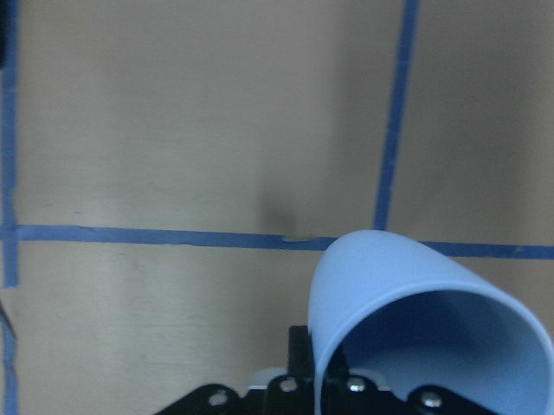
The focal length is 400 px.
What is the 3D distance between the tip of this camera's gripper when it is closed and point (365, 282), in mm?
36

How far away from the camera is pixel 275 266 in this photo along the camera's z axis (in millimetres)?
274

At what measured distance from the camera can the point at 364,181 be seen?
0.268 metres

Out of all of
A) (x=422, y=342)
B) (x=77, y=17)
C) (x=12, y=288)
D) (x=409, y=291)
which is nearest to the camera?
(x=409, y=291)

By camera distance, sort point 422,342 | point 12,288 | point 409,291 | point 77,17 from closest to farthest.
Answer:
point 409,291, point 422,342, point 77,17, point 12,288

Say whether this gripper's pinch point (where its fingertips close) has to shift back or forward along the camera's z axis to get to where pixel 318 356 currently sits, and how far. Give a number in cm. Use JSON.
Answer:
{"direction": "back", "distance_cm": 2.5}

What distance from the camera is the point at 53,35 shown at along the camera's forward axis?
0.242m

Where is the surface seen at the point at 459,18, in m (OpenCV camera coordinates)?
(0.115, -0.122, 0.255)

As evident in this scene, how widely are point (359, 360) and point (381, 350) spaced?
0.017 metres

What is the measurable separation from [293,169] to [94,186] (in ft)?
0.423

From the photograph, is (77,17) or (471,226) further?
(471,226)

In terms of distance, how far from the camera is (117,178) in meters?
0.258

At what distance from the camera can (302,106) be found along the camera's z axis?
0.258 metres

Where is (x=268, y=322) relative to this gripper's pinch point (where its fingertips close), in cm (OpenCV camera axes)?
(-2.0, 2.2, 12.0)

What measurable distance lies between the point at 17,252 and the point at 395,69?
0.273 m

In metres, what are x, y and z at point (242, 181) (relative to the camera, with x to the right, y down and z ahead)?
(-0.024, -0.018, 0.263)

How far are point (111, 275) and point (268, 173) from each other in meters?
0.125

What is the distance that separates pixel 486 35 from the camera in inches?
10.15

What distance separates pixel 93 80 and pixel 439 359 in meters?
0.252

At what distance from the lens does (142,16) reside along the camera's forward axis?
24.3 centimetres

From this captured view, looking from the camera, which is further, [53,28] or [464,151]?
[464,151]

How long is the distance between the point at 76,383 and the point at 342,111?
260 mm

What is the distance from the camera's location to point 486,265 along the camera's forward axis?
28.3 cm

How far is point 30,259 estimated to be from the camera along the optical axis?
0.263 metres

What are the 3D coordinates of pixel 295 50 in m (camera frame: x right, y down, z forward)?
(0.010, -0.100, 0.252)

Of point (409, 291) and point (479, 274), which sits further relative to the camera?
point (479, 274)

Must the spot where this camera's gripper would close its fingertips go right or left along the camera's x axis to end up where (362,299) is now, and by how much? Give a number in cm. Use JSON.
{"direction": "right", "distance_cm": 1.9}
